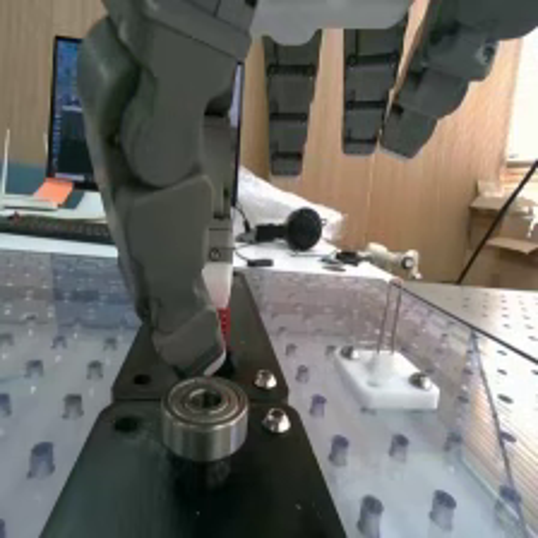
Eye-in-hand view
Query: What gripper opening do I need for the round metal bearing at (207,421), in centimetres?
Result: About 2.2 centimetres
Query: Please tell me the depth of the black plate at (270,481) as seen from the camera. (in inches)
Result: About 3.6 inches
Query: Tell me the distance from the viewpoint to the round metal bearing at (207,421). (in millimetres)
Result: About 83 millimetres
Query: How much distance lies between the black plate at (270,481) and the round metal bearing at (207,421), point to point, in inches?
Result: About 0.9 inches
